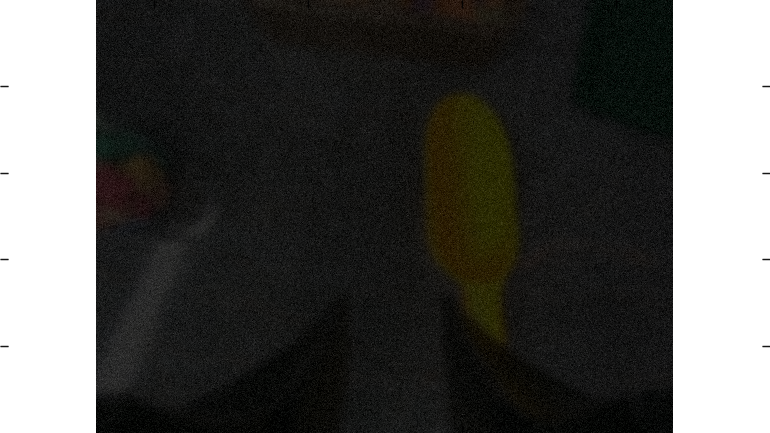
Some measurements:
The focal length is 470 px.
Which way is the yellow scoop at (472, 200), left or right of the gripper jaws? right
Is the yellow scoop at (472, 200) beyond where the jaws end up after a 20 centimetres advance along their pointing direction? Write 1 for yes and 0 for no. 0
